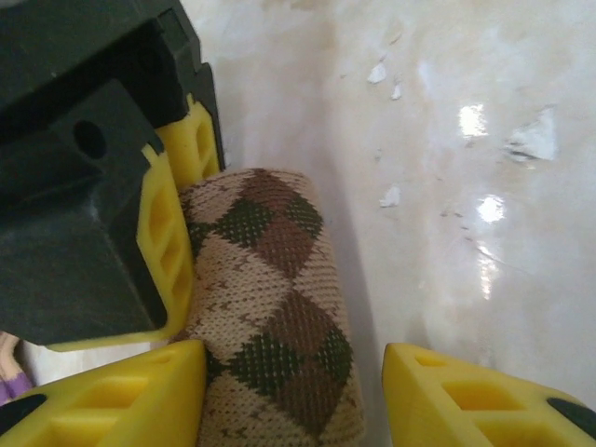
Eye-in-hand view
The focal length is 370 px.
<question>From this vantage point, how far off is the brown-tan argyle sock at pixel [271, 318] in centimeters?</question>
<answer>8.8 cm</answer>
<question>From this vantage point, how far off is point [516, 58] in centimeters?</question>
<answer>11.0 cm</answer>
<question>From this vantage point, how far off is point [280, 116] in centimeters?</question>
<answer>15.3 cm</answer>
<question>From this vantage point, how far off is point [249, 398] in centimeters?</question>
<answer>8.4 cm</answer>
